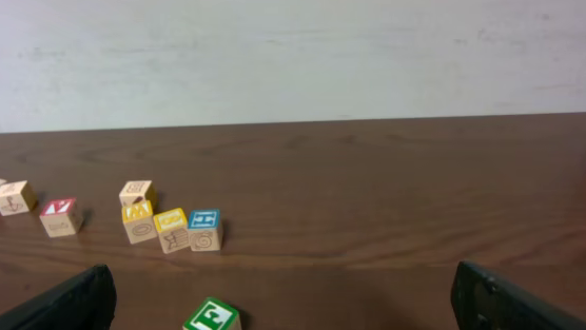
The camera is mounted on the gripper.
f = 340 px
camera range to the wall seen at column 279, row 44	54.0 cm
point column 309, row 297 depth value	29.1 cm
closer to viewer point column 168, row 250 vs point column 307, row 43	point column 168, row 250
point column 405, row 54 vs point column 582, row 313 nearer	point column 582, row 313
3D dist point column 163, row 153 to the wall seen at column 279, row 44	24.9 cm
